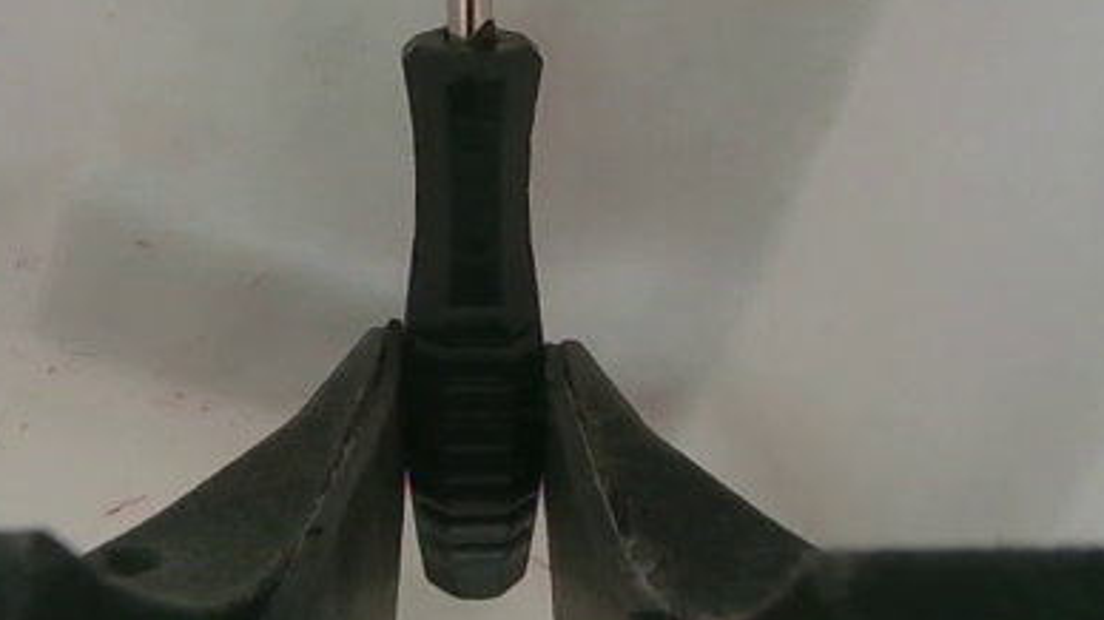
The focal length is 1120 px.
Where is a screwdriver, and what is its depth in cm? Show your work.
Location: (473, 365)
Edges: (405, 69), (539, 69)
Size in the image = 539 − 405 = 134 px
Real size ≈ 1.5 cm
Depth = focal length × real size / size in the image = 1120 × 1.5 / 134 = 12.5 cm
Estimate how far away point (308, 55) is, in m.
0.16
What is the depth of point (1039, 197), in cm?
16.7
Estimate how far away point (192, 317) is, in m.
0.17
